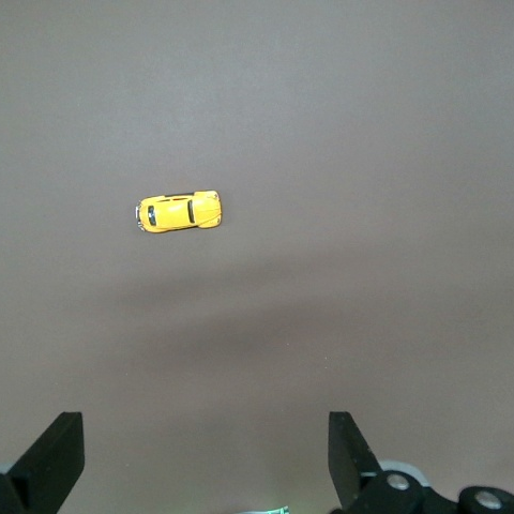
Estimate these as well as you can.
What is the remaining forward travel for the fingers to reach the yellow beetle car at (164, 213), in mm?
roughly 373 mm
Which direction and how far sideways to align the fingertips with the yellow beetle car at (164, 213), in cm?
left by 7.8 cm
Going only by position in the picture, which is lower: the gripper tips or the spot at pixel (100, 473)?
the spot at pixel (100, 473)
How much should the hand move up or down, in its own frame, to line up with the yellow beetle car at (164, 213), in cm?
up by 9.1 cm
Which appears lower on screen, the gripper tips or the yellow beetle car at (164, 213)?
the gripper tips
